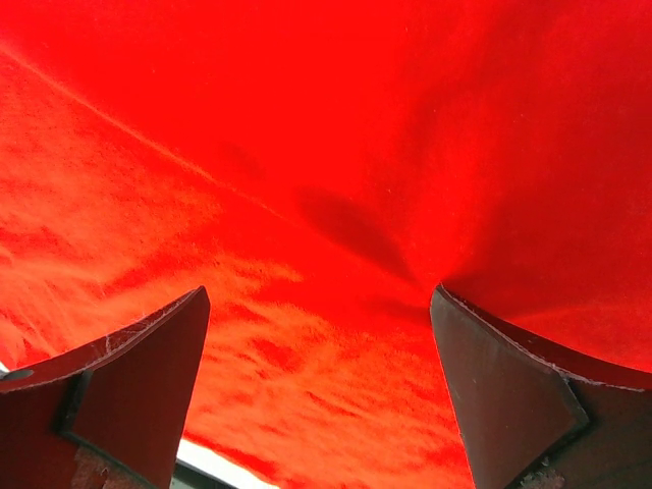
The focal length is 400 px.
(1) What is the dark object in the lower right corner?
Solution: A gripper finger
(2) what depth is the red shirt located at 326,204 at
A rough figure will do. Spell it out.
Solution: Fifteen centimetres.
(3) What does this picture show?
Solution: A close-up of bright red fabric filling most of the view, with two dark gripper fingers reaching in from the bottom corners.
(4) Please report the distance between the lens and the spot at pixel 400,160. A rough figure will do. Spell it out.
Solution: Thirteen centimetres.
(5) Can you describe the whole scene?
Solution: A large sheet of vivid red cloth fills nearly the entire frame, with a crease running diagonally across it and wrinkles in the lower part. Two dark, worn-looking gripper fingers stand open in front of it at the lower left and lower right. A small bright white patch shows at the bottom edge, beyond the cloth.
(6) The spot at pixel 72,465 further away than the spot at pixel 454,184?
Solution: No.
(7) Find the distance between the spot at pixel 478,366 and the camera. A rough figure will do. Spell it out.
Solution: Eleven centimetres.
